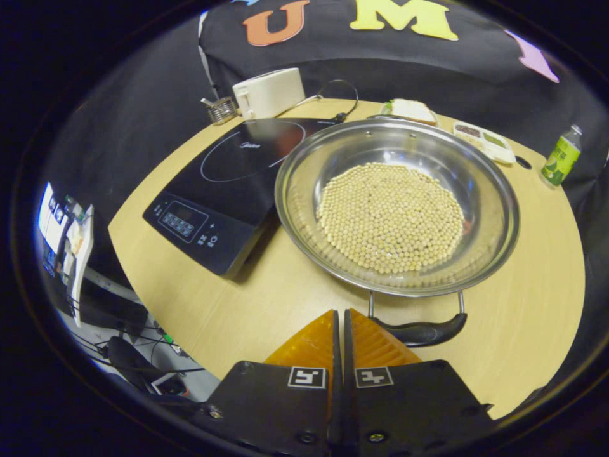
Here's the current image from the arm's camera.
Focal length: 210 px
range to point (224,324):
20.3 centimetres
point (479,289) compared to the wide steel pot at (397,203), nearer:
point (479,289)
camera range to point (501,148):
27.0 centimetres
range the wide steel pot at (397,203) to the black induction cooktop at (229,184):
22.6 centimetres
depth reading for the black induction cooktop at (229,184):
26.6 centimetres
